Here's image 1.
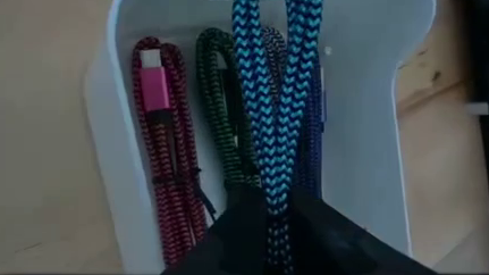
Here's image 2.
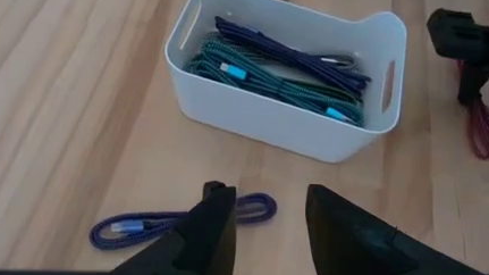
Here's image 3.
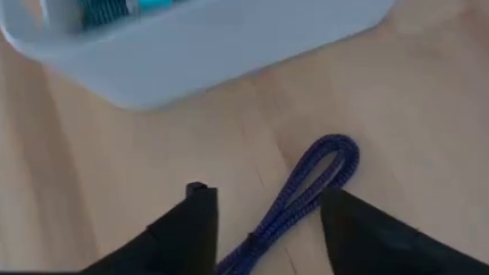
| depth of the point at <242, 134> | 7.6 inches. |
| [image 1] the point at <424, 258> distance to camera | 11.4 inches. |
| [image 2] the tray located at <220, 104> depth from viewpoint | 12.0 inches. |
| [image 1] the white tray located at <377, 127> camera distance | 7.2 inches. |
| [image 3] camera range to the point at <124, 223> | 7.3 inches. |
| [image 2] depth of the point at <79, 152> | 12.4 inches. |
